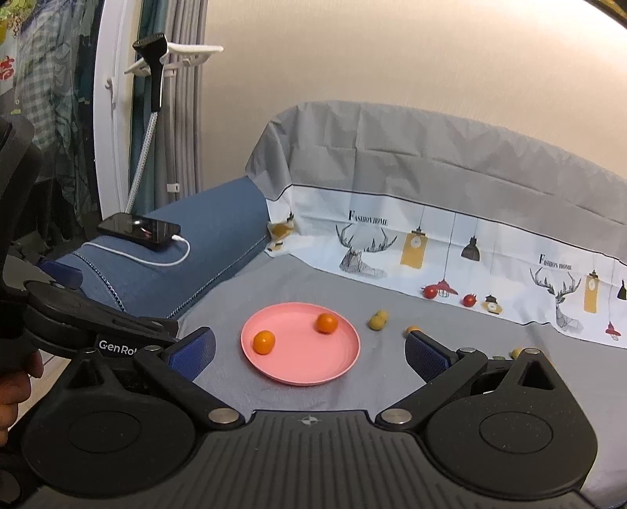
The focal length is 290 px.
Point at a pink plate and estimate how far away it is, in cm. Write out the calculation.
Location: (306, 360)
Opposite edges: (240, 334), (359, 354)
Size in pixels = sqrt((359 - 240)^2 + (354 - 334)^2) = 121 px
Real size ≈ 20.0 cm
Distance = focal length * real size / size in pixels = 290 * 20.0 / 121 = 47.9 cm
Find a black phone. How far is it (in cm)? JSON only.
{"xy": [139, 228], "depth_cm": 45.9}
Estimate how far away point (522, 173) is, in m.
0.665
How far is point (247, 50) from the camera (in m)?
0.917
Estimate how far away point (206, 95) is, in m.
1.046
